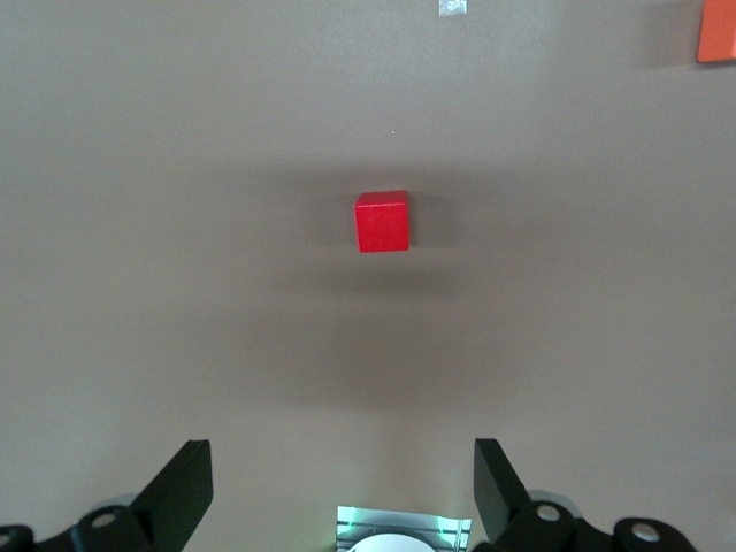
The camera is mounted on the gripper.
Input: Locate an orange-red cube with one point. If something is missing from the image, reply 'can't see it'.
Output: (x=718, y=30)
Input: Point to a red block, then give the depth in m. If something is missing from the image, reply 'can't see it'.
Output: (x=381, y=222), 0.42 metres
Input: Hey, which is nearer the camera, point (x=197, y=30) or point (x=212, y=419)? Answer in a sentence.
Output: It looks like point (x=197, y=30) is nearer.
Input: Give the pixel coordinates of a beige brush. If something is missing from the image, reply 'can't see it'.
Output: can't see it
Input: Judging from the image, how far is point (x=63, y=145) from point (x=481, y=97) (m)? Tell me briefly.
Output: Just about 0.43 metres.
